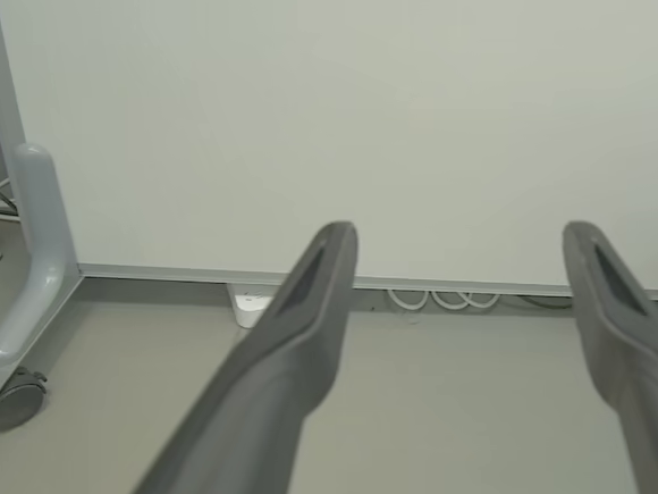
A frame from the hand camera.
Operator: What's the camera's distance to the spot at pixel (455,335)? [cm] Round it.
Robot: About 80 cm
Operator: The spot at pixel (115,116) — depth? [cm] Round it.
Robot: About 67 cm
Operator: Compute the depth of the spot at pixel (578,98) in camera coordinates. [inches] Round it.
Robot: About 23 in
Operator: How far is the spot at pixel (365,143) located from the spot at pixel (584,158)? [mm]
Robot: About 271 mm
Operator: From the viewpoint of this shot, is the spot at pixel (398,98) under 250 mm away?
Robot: No
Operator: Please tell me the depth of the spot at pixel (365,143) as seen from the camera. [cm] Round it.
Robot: About 66 cm
